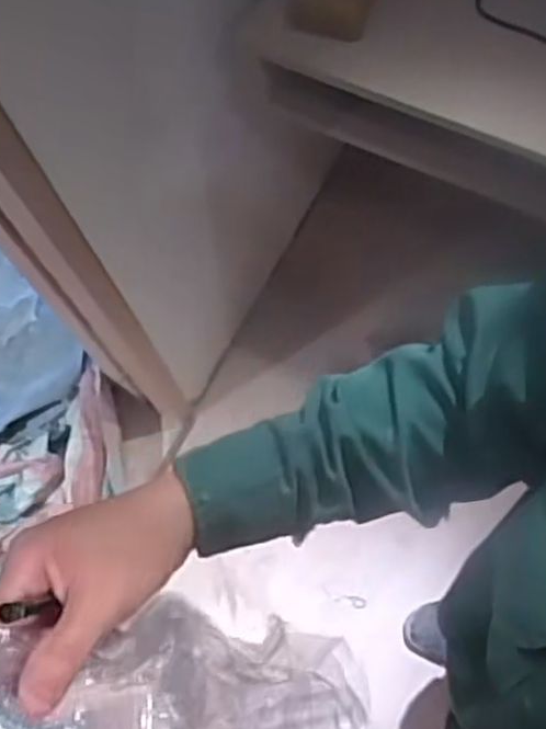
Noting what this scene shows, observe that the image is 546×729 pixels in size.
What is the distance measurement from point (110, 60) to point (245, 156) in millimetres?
320

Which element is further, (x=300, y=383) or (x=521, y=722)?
(x=300, y=383)

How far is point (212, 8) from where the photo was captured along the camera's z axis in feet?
3.647

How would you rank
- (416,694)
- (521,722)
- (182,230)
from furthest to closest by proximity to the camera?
(182,230)
(416,694)
(521,722)

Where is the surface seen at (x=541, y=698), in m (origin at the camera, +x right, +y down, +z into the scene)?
(0.121, 0.150, 0.366)

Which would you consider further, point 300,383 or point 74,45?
point 300,383

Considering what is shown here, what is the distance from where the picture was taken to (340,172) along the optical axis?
4.889 feet

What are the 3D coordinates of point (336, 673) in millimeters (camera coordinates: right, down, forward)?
(102, 491, 1316)

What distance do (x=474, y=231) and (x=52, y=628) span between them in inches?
48.51

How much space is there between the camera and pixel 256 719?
127.4 centimetres

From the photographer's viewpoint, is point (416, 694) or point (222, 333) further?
point (222, 333)

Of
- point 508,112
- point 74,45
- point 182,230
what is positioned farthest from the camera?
point 182,230

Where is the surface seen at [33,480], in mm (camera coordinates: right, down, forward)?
(-402, 196, 1433)

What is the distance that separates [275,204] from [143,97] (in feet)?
1.174

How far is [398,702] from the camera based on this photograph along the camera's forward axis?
4.318ft

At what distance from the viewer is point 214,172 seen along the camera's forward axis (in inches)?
55.60

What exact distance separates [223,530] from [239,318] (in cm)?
111.4

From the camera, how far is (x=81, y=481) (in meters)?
1.391

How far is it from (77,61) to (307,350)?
67.5 centimetres

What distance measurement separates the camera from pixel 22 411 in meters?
1.465

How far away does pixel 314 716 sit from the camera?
1291 mm

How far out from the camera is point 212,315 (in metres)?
1.550

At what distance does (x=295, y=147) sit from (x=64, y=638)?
1176mm
